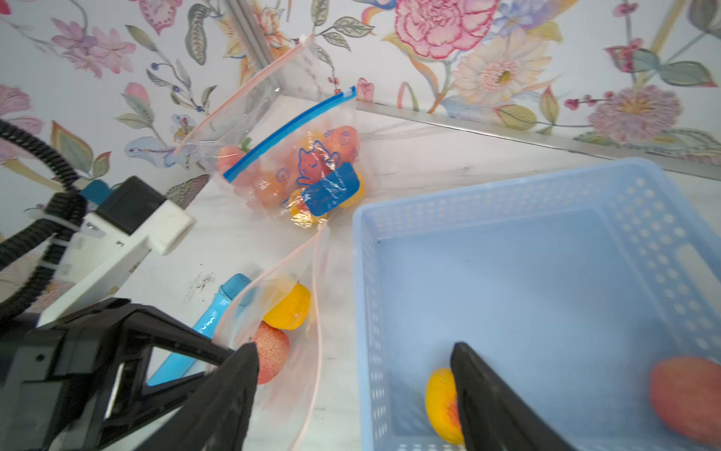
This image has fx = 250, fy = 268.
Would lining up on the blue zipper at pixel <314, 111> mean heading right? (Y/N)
N

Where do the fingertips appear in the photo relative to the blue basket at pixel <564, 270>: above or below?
below

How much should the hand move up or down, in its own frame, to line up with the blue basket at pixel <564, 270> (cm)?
down: 10.8 cm

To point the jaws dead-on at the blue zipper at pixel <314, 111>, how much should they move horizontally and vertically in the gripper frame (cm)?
left: 6.1 cm, up: 4.9 cm

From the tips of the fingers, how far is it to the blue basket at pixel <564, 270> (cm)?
34.3 cm

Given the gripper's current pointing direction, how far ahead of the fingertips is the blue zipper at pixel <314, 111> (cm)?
34.3 cm

